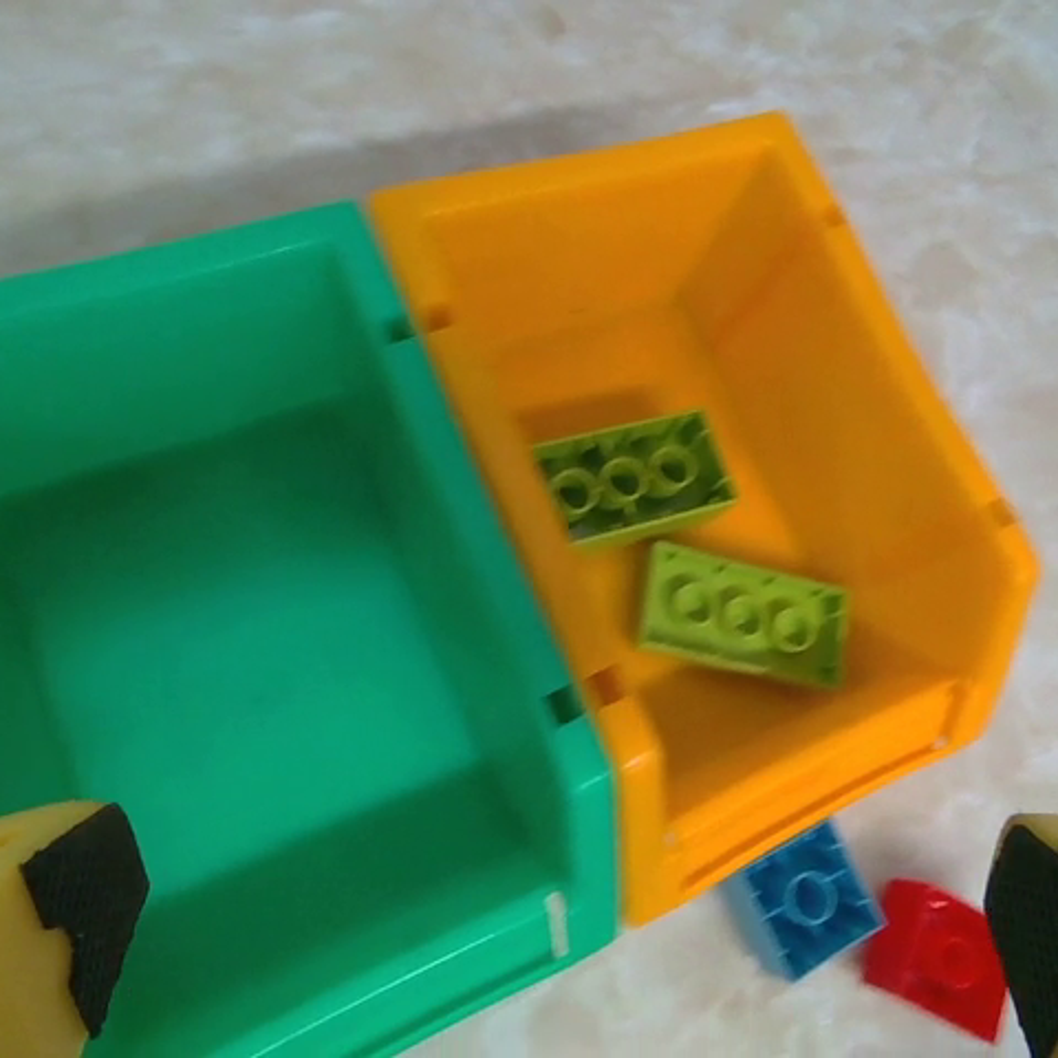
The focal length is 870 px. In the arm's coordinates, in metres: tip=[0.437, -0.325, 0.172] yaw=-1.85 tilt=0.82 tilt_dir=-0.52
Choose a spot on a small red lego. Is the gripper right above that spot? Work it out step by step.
Small red lego: pixel (933, 957)
Spot straight below the gripper: (420, 840)
Gap right in the image: about 0.141 m
Gap up in the image: about -0.029 m
Image right, in the arm's axes = (cos(yaw), sin(yaw)) = (cos(-1.85), sin(-1.85)) = (-0.276, -0.961)
Image up, in the arm's axes = (-sin(yaw), cos(yaw)) = (0.961, -0.276)
Move = gap right * image right + gap up * image up = 0.141 * (-0.276, -0.961) + (-0.029) * (0.961, -0.276) = (-0.067, -0.127) m
Target = tip + move = (0.437, -0.325) + (-0.067, -0.127) = (0.370, -0.452) m
Distance to move = sqrt((-0.067)^2 + (-0.127)^2) = 0.144 m
Lined up (within 0.02 m)? 0.144 >= 0.02, so no
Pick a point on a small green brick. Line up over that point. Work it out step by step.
Small green brick: pixel (713, 611)
Spot straight below the gripper: (420, 840)
Gap right in the image: about 0.080 m
Gap up in the image: about 0.065 m
Image right, in the arm's axes = (cos(yaw), sin(yaw)) = (cos(-1.85), sin(-1.85)) = (-0.276, -0.961)
Image up, in the arm's axes = (-sin(yaw), cos(yaw)) = (0.961, -0.276)
Move = gap right * image right + gap up * image up = 0.080 * (-0.276, -0.961) + 0.065 * (0.961, -0.276) = (0.040, -0.095) m
Target = tip + move = (0.437, -0.325) + (0.040, -0.095) = (0.477, -0.420) m
Distance to move = sqrt(0.040^2 + (-0.095)^2) = 0.103 m
Lined up to begin with (within 0.02 m)? 0.103 >= 0.02, so no
